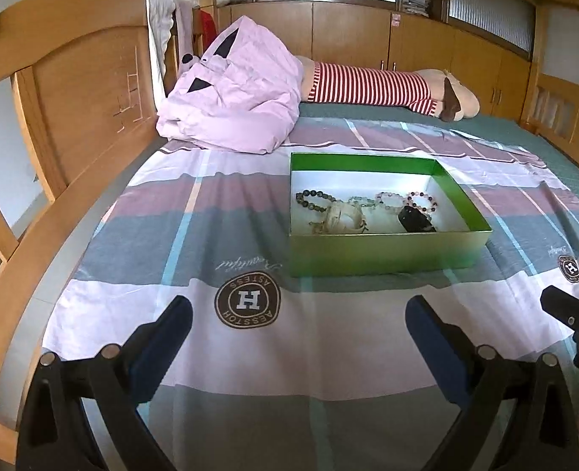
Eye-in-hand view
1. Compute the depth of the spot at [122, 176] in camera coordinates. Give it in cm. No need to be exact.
It's 50 centimetres away.
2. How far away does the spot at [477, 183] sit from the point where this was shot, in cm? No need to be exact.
Estimated at 49 centimetres.
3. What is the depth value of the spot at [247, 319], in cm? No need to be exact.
It's roughly 28 centimetres from the lens.
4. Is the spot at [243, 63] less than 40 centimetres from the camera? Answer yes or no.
no
